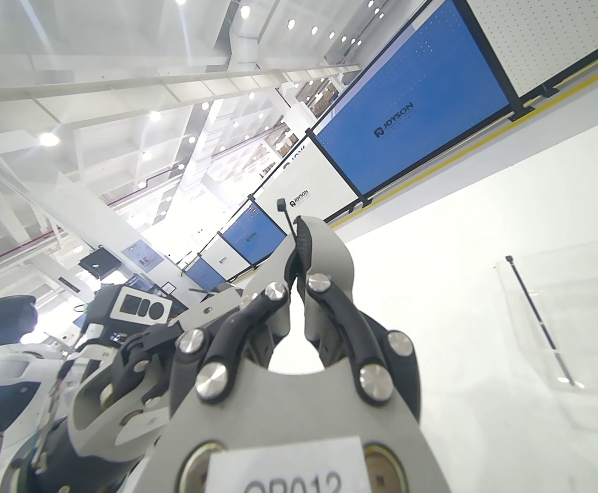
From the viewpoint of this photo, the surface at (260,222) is 331.5 centimetres away.
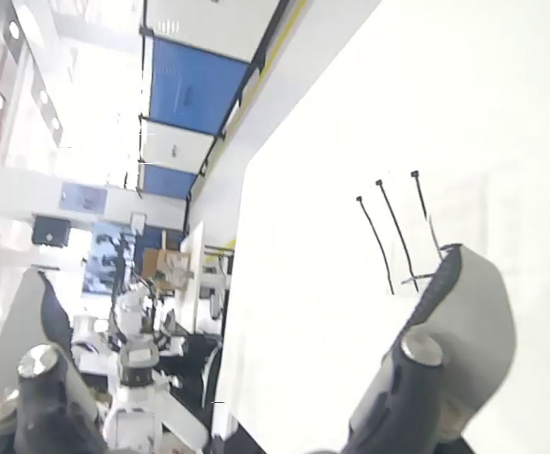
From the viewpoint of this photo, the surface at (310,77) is 223.1 centimetres away.
